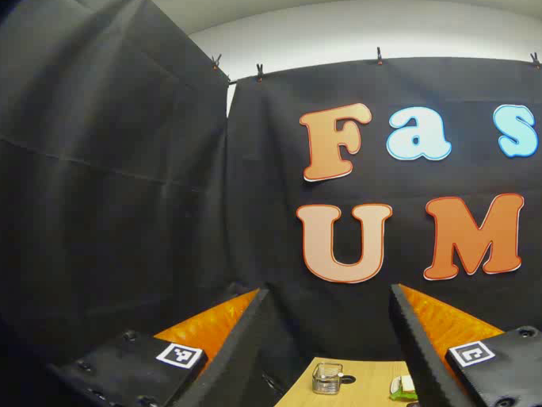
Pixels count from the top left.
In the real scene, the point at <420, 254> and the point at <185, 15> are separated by 308.3 centimeters, point to point.
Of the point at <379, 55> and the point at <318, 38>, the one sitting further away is the point at <318, 38>.
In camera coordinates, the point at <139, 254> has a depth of 60.0 centimeters.
